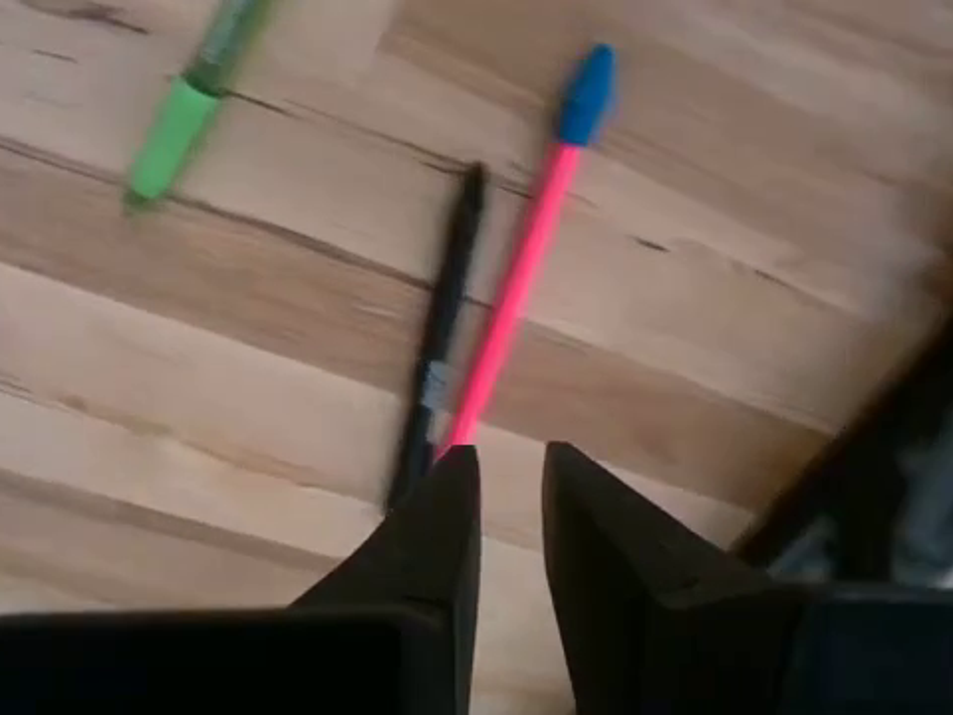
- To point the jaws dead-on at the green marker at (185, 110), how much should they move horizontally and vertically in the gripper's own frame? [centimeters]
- 8.0 centimeters to the left, 5.8 centimeters up
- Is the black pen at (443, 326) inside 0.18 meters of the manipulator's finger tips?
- Yes
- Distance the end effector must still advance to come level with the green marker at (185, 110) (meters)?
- 0.086 meters
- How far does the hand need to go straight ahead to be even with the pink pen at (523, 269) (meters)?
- 0.099 meters
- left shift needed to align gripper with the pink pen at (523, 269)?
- No
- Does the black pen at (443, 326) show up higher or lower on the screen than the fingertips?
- Higher
